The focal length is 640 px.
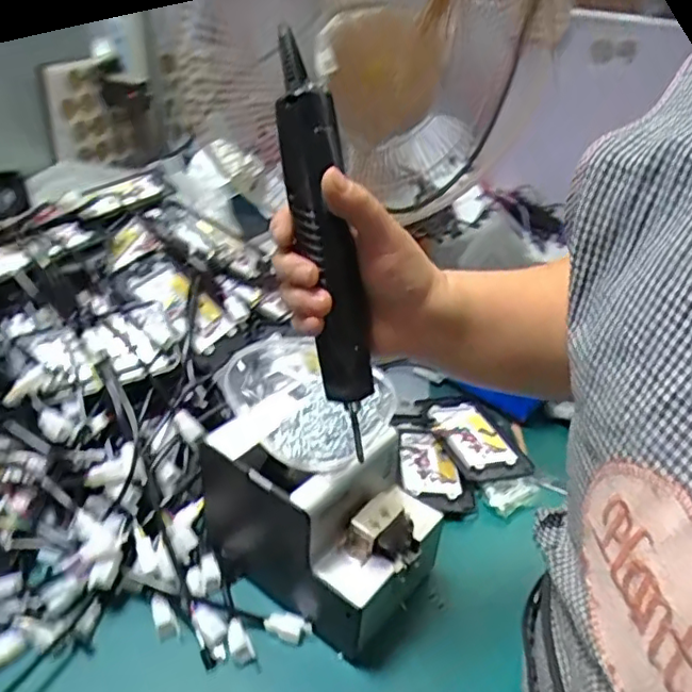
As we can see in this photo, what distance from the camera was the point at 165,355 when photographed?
0.665m

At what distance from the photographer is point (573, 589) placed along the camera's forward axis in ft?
1.125

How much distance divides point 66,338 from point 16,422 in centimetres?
9.5

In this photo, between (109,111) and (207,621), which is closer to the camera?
(207,621)

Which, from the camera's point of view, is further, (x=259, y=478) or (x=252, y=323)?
(x=252, y=323)

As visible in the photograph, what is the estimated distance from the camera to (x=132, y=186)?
2.940ft

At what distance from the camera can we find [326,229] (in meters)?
0.393

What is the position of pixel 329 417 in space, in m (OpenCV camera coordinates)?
(-0.014, 0.062, 0.558)

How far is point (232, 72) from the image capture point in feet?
2.847

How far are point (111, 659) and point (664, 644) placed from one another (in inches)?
17.69

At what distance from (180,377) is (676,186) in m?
0.505

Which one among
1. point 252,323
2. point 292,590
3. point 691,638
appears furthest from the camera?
point 252,323

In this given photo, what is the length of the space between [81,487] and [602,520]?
0.464 metres

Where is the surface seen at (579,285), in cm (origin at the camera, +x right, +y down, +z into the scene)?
(12.3, -3.2, 34.0)

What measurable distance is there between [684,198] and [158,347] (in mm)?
519

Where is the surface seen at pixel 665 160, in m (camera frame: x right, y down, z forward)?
(0.148, -0.086, 0.298)

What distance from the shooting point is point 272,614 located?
1.836 feet

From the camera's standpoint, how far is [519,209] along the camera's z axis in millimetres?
1066

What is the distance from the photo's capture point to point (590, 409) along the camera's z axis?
32.1 cm

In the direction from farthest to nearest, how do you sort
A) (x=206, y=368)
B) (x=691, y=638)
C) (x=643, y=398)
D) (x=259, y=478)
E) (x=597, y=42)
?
(x=597, y=42)
(x=206, y=368)
(x=259, y=478)
(x=643, y=398)
(x=691, y=638)

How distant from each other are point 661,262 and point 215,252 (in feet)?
1.968

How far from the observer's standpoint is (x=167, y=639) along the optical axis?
547mm

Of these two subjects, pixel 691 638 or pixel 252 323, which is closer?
pixel 691 638
